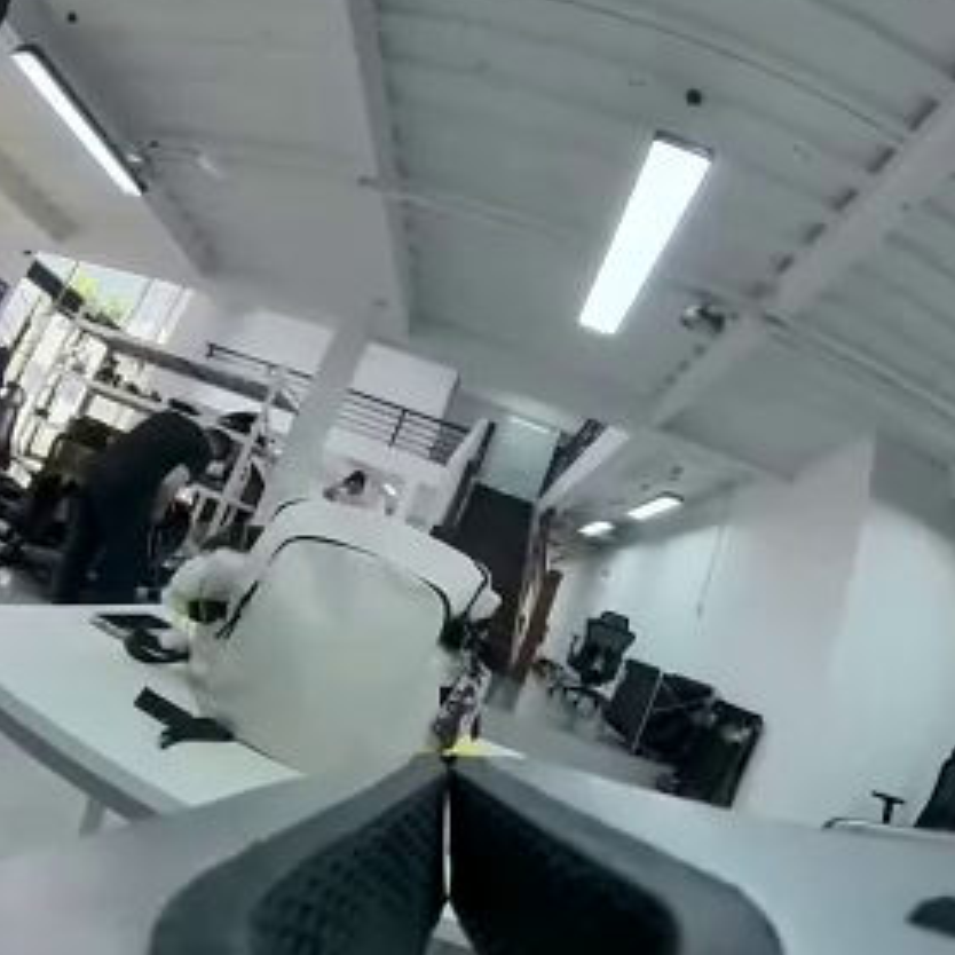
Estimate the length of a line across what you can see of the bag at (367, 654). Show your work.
Physical size ≈ 27.6 cm
Endpoints: (237, 593), (445, 691)
Size in pixels = √((445 − 237)² + (691 − 593)²) = 230 px
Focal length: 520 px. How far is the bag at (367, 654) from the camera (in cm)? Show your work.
Depth = focal length × physical size ÷ size in pixels = 520 × 27.6 ÷ 230 = 62.4 cm
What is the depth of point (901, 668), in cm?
257.3
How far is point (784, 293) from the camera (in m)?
2.040
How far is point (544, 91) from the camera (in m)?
1.668
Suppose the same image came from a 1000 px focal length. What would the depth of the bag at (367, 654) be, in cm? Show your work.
Depth = focal length × physical size ÷ size in pixels = 1000 × 27.6 ÷ 230 = 120.0 cm
